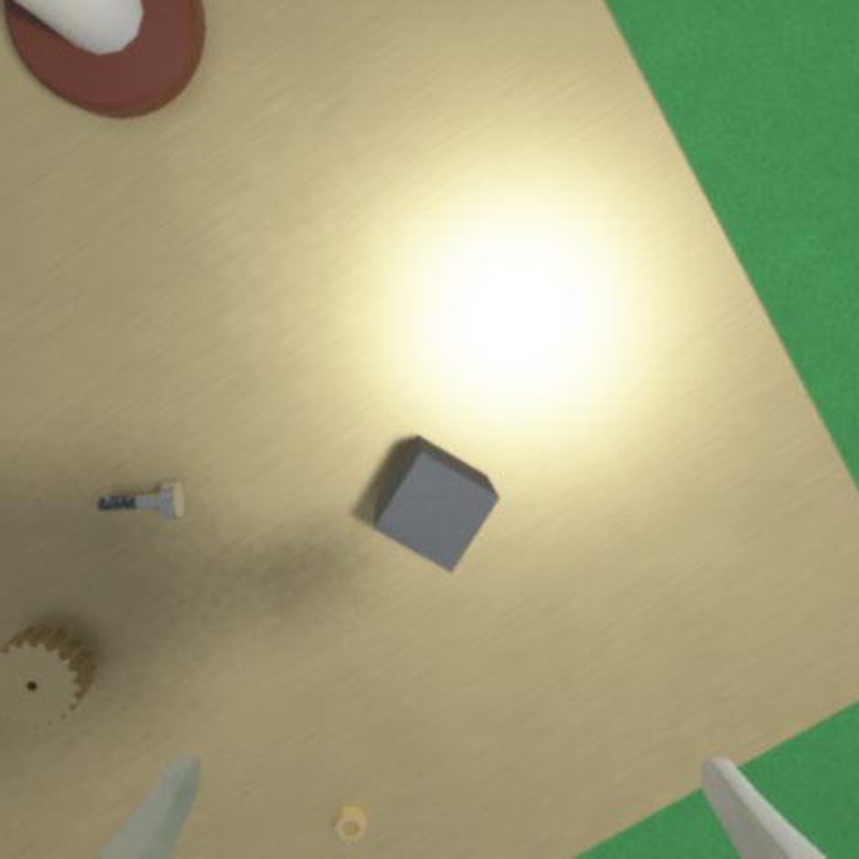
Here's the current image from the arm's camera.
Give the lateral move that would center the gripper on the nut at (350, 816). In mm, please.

41 millimetres left.

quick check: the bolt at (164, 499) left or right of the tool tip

Left, no doubt.

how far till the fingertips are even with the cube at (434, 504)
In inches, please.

8.7 inches forward.

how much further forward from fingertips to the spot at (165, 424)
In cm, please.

26.2 centimetres along the approach axis.

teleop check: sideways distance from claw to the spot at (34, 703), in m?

Looks like 0.212 metres left.

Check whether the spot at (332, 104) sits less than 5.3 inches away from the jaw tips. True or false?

False

